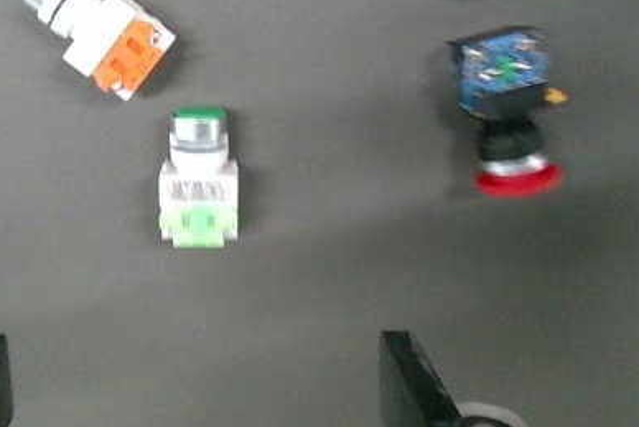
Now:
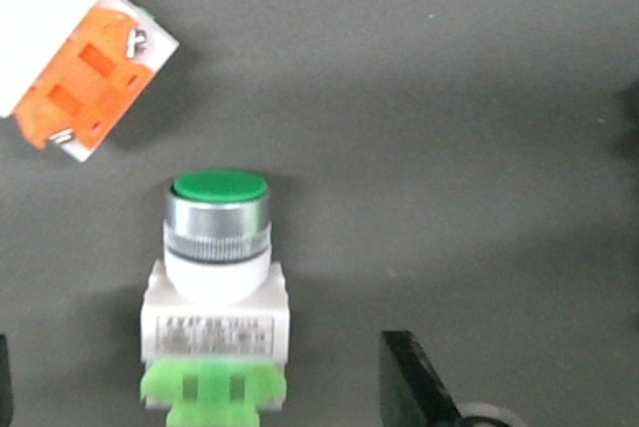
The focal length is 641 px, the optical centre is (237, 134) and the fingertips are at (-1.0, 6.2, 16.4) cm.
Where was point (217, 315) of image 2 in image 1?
[199, 180]
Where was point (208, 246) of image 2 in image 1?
[194, 142]
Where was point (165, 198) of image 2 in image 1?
[170, 120]
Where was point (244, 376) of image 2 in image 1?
[214, 214]
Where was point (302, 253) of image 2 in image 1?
[246, 153]
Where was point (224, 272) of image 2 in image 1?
[203, 156]
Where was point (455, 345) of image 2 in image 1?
[337, 207]
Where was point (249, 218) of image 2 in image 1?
[215, 128]
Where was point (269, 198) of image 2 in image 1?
[226, 119]
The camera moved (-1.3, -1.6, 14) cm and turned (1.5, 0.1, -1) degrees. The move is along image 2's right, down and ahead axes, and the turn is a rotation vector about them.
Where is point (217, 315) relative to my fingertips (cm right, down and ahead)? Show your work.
In image 1: (199, 180)
Lens distortion: small
With the camera's turn undone = (199, 180) rotated by (-1.5, -0.1, 1) degrees = (197, 196)
Shift in y = 196 - 315 = -119 px
Pixels from centre = 196 - 134 = 62 px
Depth = (focal length · move down - pixels from centre · move ahead) / shift = (641 · (-1.6) - 62 · 14) / (-119) = (-1025.6 - 868) / (-119) = -1893.6 / (-119) = 15.9 cm
Right of the camera = (x - centre x) · depth / focal length = (217 - 237) · 15.9 / 641 = -0.5 cm
Down from the camera = (y - centre y) · depth / focal length = (315 - 134) · 15.9 / 641 = 4.5 cm
From the fingertips = (right, down, depth) - fingertips = (-0.5, 4.5, 15.9) - (-1.0, 6.2, 16.4) = (0.5, -1.7, -0.5) cm
Between the fingers? maybe
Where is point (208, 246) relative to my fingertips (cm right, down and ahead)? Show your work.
In image 1: (194, 142)
Lens distortion: small
With the camera's turn undone = (194, 142) rotated by (-1.5, -0.1, 1) degrees = (193, 158)
Shift in y = 158 - 246 = -88 px
Pixels from centre = 158 - 134 = 24 px
Depth = (focal length · move down - pixels from centre · move ahead) / shift = (641 · (-1.6) - 24 · 14) / (-88) = (-1025.6 - 336) / (-88) = -1361.6 / (-88) = 15.5 cm
Right of the camera = (x - centre x) · depth / focal length = (208 - 237) · 15.5 / 641 = -0.7 cm
Down from the camera = (y - centre y) · depth / focal length = (246 - 134) · 15.5 / 641 = 2.7 cm
From the fingertips = (right, down, depth) - fingertips = (-0.7, 2.7, 15.5) - (-1.0, 6.2, 16.4) = (0.3, -3.5, -0.9) cm
Between the fingers? no
